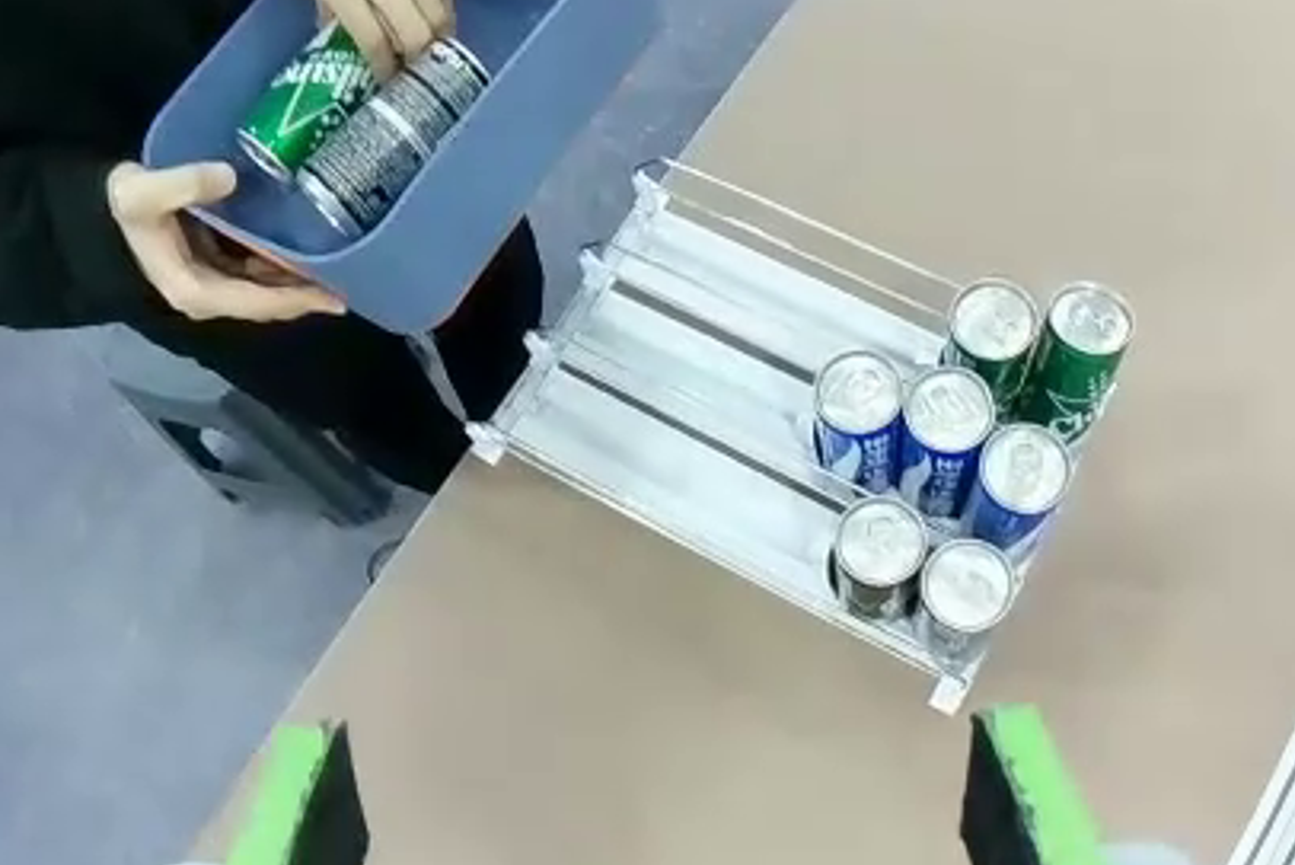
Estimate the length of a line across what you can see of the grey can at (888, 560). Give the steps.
True span: about 4.8 cm
Opposite edges: (835, 550), (919, 567)
Apparent span = sqrt((919 - 835)^2 + (567 - 550)^2) = 86 px
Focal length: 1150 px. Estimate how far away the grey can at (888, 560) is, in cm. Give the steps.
Depth = focal length * true span / apparent span = 1150 * 4.8 / 86 = 64.2 cm
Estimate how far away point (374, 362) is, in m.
1.060
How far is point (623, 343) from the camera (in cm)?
83.0
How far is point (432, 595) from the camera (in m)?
0.784
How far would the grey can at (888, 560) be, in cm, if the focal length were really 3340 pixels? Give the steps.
Depth = focal length * true span / apparent span = 3340 * 4.8 / 86 = 186.4 cm
